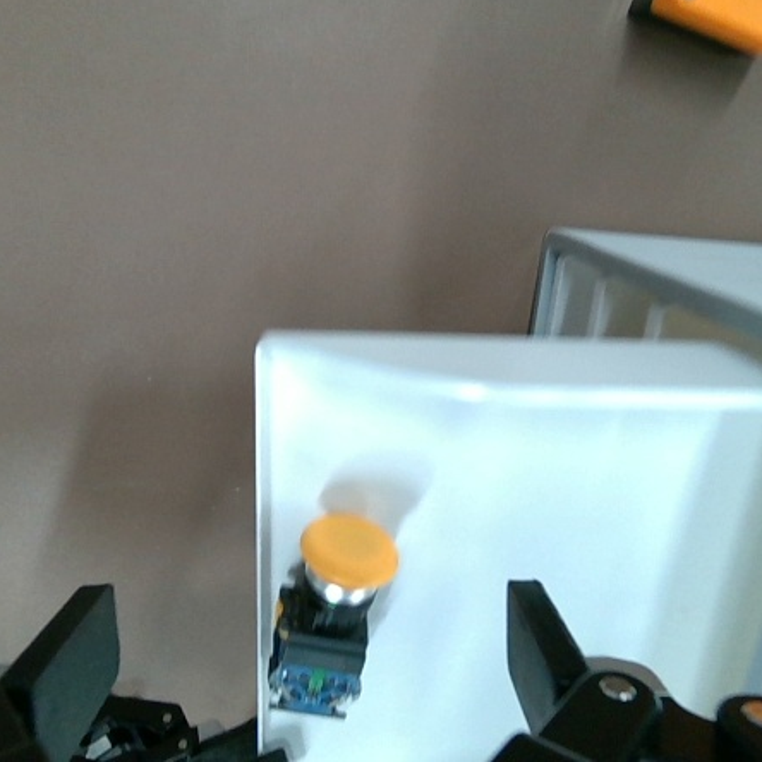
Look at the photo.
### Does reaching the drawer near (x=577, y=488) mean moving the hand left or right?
right

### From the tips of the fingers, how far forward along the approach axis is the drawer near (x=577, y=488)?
3.0 inches

